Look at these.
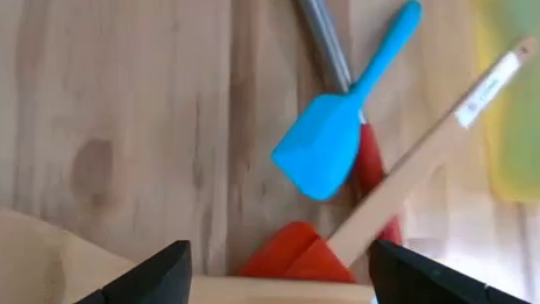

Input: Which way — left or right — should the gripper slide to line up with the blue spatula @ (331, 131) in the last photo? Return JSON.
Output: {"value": "right"}
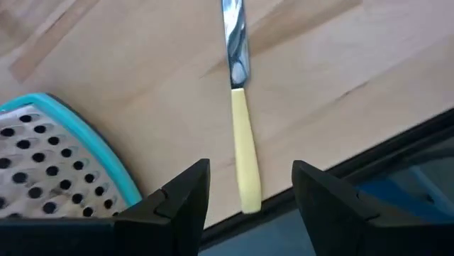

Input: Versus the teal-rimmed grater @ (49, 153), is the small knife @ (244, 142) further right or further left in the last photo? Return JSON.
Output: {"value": "right"}
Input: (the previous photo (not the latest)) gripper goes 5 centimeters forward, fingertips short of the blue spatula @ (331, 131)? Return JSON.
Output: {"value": true}
